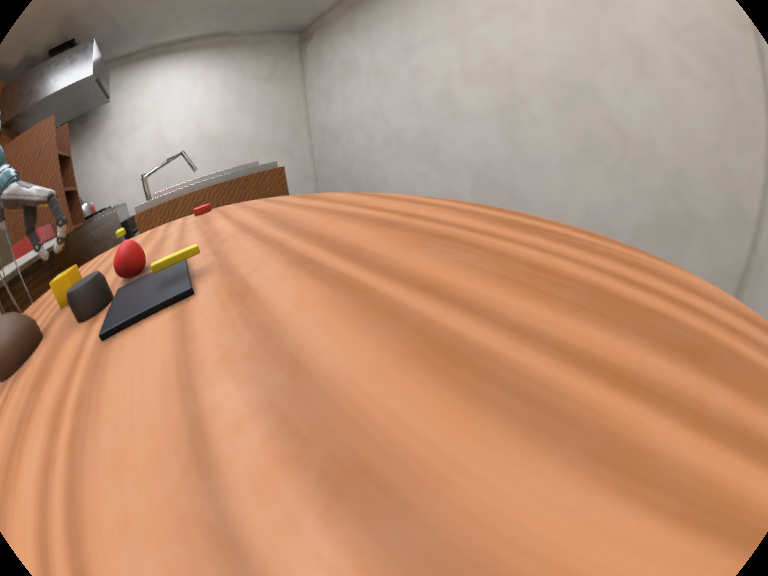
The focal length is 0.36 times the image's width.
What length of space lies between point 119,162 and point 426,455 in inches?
149.12

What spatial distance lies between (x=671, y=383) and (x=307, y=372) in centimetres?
18.9

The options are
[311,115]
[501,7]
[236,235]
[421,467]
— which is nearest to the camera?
[421,467]

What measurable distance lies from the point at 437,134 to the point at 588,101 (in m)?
1.268

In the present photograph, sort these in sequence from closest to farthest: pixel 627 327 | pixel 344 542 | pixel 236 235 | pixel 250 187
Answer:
pixel 344 542 < pixel 627 327 < pixel 236 235 < pixel 250 187

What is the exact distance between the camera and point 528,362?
0.115 m

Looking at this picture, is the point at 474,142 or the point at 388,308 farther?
the point at 474,142

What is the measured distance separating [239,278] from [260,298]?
5.6cm

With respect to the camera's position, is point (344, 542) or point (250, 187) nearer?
point (344, 542)

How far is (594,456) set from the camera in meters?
0.066

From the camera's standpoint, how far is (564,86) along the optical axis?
3.708 ft

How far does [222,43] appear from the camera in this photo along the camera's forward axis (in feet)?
6.633

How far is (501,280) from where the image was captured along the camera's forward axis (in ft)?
0.602

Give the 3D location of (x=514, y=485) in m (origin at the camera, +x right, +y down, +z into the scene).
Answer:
(0.043, 0.065, 0.067)

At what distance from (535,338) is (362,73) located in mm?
3142

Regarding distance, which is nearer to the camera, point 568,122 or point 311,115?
point 568,122

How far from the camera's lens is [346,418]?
3.96 inches

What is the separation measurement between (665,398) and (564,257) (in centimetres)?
15.9

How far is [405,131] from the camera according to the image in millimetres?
2261

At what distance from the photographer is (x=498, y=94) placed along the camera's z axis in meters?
1.493

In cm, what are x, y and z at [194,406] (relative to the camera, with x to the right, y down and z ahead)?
(-9.3, 5.8, 10.4)

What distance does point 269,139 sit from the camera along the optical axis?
304.9 centimetres

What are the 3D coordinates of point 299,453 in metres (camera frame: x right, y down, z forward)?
(-0.032, 0.062, 0.086)
